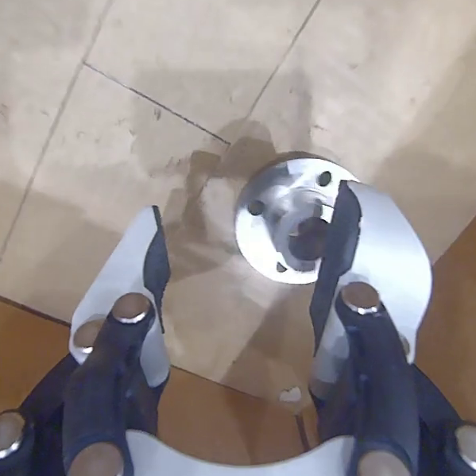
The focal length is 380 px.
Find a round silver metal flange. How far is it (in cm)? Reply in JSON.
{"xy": [285, 207], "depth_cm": 15.6}
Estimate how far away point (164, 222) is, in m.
0.162
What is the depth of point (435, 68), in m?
0.142
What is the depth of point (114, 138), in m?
0.146
